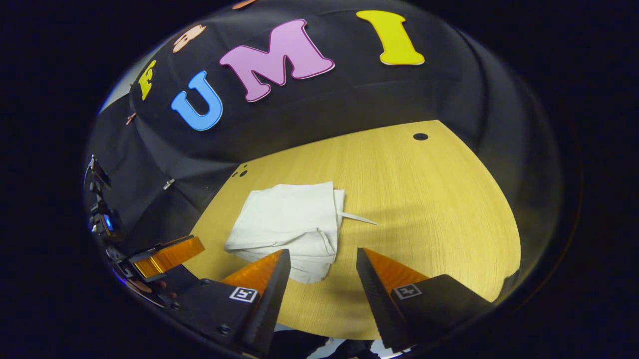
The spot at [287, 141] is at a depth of 72.1cm.
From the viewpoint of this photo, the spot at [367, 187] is 42.3cm away.
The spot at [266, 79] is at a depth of 45.3cm.
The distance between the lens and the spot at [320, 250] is 28.9cm.
